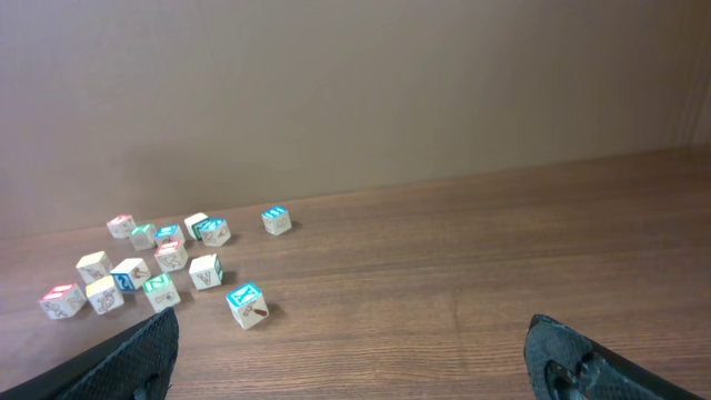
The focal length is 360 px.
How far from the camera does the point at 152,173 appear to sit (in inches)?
25.24

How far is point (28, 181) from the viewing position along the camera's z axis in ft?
2.152

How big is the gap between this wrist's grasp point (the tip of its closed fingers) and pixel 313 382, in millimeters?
236

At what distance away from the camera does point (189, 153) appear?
0.623 m

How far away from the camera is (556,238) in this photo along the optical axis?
420 mm

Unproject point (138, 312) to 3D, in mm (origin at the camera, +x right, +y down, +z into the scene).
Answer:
(-251, 134, 420)

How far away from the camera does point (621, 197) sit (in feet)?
1.563

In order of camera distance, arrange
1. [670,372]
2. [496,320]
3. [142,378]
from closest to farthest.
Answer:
[142,378], [670,372], [496,320]

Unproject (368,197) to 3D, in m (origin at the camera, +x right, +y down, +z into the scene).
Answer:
(0.027, -0.003, 0.604)

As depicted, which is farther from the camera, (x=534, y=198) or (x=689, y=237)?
(x=534, y=198)

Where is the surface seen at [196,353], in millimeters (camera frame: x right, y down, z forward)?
(-151, 150, 347)

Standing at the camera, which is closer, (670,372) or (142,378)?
(142,378)

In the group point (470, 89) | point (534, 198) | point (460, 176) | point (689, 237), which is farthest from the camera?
point (460, 176)

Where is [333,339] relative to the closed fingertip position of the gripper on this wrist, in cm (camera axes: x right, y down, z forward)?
(-1.7, 9.7, 24.1)

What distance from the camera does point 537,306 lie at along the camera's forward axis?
1.091 ft

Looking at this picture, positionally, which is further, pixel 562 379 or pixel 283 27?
pixel 283 27

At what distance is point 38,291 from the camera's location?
0.504 metres

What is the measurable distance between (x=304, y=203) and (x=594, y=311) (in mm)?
435

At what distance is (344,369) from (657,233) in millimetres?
372

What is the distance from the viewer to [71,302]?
0.440 meters

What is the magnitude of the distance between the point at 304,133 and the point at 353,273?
0.277 m

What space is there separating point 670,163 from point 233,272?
65.2cm

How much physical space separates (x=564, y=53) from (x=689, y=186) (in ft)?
0.804

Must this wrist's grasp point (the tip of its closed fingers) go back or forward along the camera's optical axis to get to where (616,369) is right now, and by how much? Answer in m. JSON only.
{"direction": "back", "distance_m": 0.030}

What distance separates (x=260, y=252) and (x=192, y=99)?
28.2cm

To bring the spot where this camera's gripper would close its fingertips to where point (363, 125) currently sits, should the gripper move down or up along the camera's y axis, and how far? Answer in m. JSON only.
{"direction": "up", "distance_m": 0.155}

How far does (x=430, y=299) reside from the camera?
36.3 centimetres
